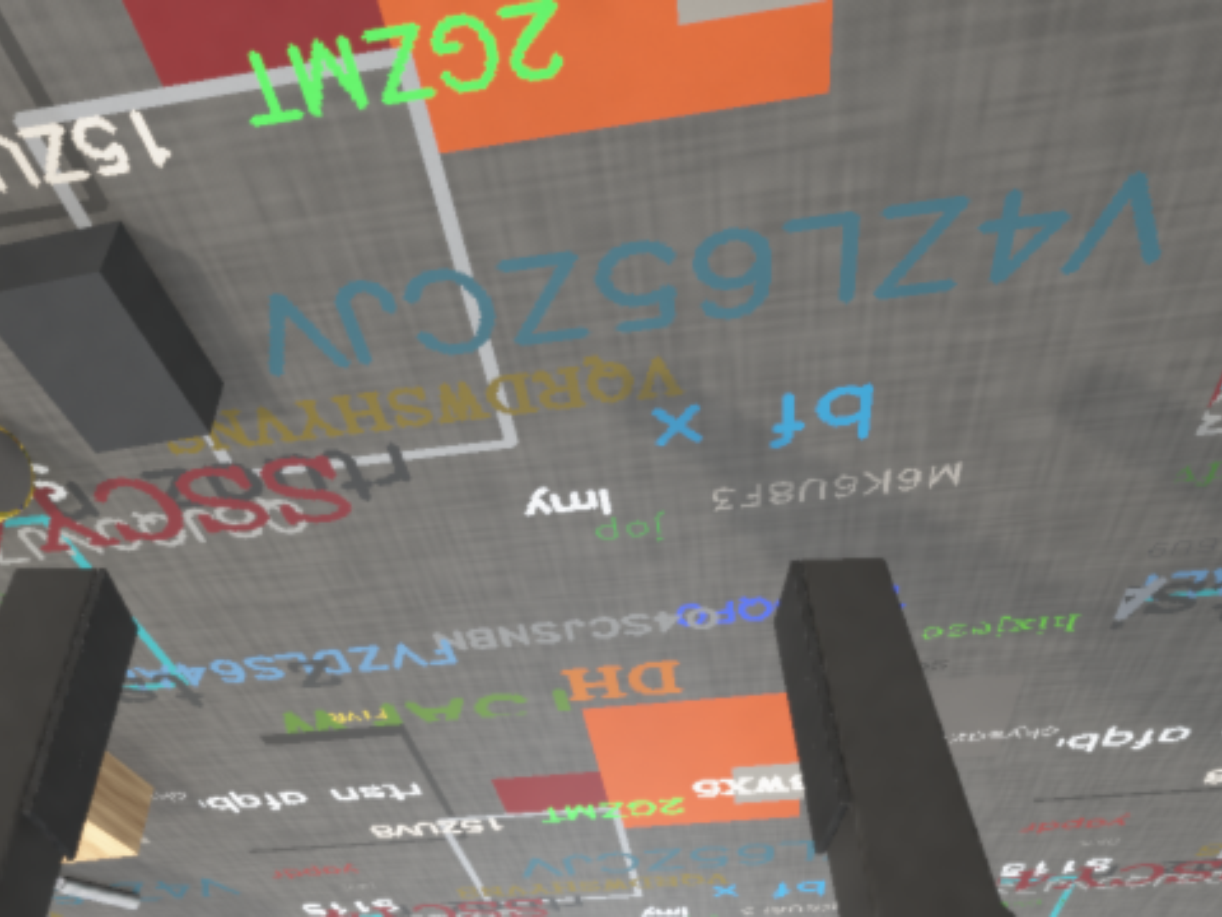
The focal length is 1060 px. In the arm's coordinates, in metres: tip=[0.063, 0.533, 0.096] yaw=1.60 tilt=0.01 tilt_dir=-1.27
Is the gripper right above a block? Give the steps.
Block: at (100, 337)
Spot straight below the gripper: (476, 158)
Error right in the picture: about -0.067 m
Error up in the picture: about -0.026 m
Picture right, in the arm's axes = (cos(yaw), sin(yaw)) = (cos(1.60), sin(1.60)) = (-0.029, 1.000)
Picture up, in the arm's axes = (-sin(yaw), cos(yaw)) = (-1.000, -0.029)
Move = error right * picture right + error up * picture up = -0.067 * (-0.029, 1.000) + (-0.026) * (-1.000, -0.029) = (0.028, -0.066) m
Target = tip + move = (0.063, 0.533) + (0.028, -0.066) = (0.091, 0.467) m
Length of the move = sqrt(0.028^2 + (-0.066)^2) = 0.072 m
Lined up (within 0.02 m)? 0.072 >= 0.02, so no
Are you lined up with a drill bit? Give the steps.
Drill bit: at (98, 892)
Spot straight below the gripper: (476, 158)
Error right in the picture: about -0.171 m
Error up in the picture: about -0.336 m
Picture right, in the arm's axes = (cos(yaw), sin(yaw)) = (cos(1.60), sin(1.60)) = (-0.029, 1.000)
Picture up, in the arm's axes = (-sin(yaw), cos(yaw)) = (-1.000, -0.029)
Move = error right * picture right + error up * picture up = -0.171 * (-0.029, 1.000) + (-0.336) * (-1.000, -0.029) = (0.341, -0.161) m
Target = tip + move = (0.063, 0.533) + (0.341, -0.161) = (0.404, 0.372) m
Length of the move = sqrt(0.341^2 + (-0.161)^2) = 0.377 m
Lined up (within 0.02 m)? 0.377 >= 0.02, so no
